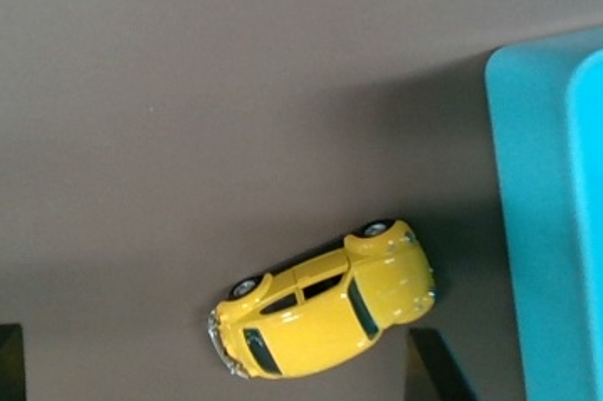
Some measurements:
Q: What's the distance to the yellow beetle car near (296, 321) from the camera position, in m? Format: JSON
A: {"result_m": 0.289}
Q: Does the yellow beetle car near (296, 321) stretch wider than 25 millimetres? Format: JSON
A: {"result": true}
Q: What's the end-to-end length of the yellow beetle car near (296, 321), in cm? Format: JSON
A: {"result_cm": 11.0}
